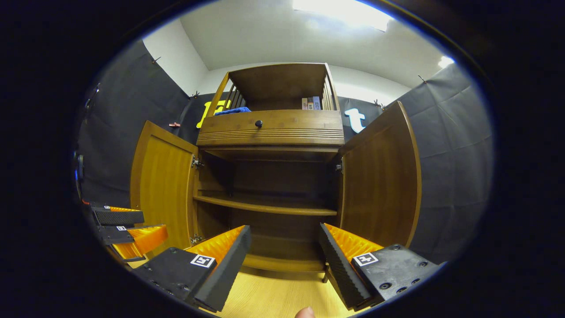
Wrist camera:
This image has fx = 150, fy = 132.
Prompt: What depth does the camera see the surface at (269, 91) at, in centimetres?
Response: 90.3 cm

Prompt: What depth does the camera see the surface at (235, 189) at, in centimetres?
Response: 72.9 cm

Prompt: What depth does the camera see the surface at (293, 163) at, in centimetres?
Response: 74.0 cm

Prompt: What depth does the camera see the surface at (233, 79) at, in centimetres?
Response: 77.2 cm

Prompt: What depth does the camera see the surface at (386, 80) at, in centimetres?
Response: 170.9 cm

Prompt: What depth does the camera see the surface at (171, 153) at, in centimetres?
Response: 33.8 cm

